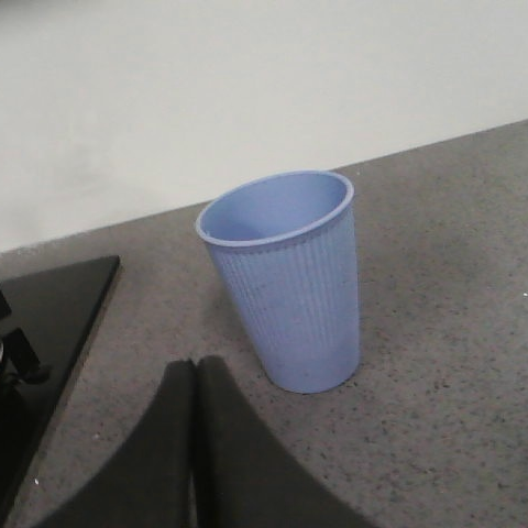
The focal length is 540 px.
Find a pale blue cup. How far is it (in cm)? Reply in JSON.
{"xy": [290, 281], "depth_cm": 25.2}
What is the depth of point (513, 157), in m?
0.472
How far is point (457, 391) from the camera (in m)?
0.273
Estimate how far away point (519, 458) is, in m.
0.233
